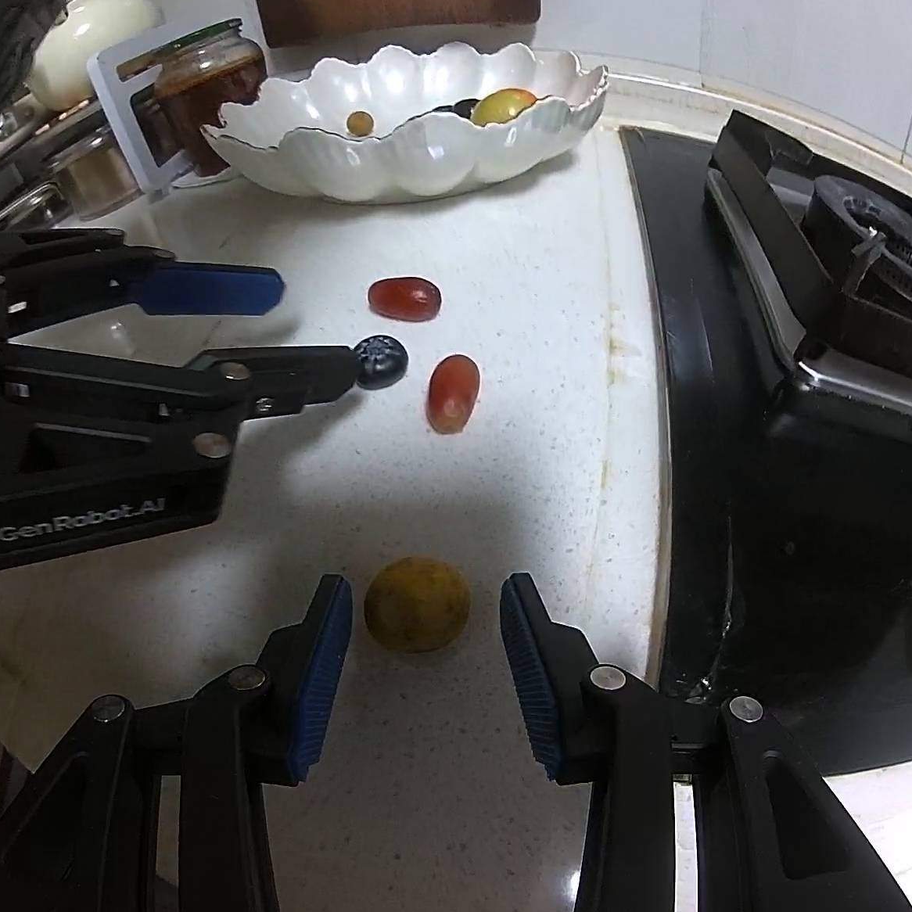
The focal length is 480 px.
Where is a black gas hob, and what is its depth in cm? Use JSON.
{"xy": [816, 414], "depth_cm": 14.5}
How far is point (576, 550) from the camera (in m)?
0.139
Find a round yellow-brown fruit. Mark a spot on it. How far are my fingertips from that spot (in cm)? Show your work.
Where the fingertips would meet: pixel (429, 589), depth ≈ 12.9 cm
Round yellow-brown fruit: pixel (416, 608), depth ≈ 11.6 cm
Ahead = object depth - fingertip depth = 11.6 - 12.9 = -1.3 cm
Right of the fingertips ≈ -0.3 cm
Down from the fingertips ≈ 0.1 cm
Distance = sqrt(ahead^2 + right^2 + down^2) = sqrt((-1.3)^2 + (-0.3)^2 + 0.1^2) = 1.3 cm
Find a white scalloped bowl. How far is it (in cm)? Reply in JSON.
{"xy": [290, 142], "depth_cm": 19.5}
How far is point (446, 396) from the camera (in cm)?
16.1
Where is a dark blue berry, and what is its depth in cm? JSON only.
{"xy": [381, 357], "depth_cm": 17.4}
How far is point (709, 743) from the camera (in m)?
0.060
